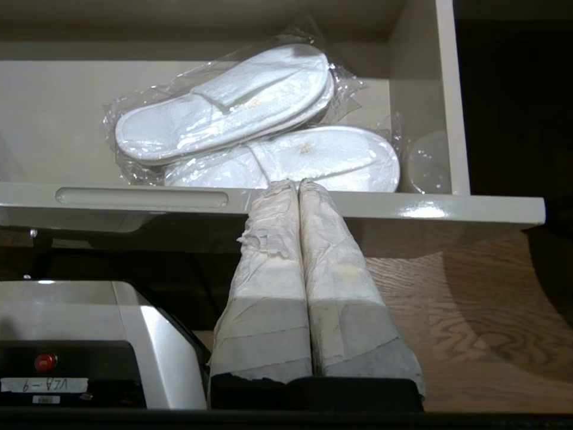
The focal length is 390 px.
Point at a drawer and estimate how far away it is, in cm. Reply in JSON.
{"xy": [34, 60], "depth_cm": 52.5}
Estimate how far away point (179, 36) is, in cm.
53.3
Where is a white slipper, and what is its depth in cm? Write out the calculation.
Location: (259, 96)
Opposite edges: (117, 141), (329, 71)
Size in the image = √((329 - 117)² + (141 - 71)²) = 223 px
True size ≈ 26.2 cm
Distance = focal length × true size / size in the image = 390 × 26.2 / 223 = 45.8 cm
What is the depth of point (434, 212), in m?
0.270
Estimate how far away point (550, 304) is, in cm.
83.8
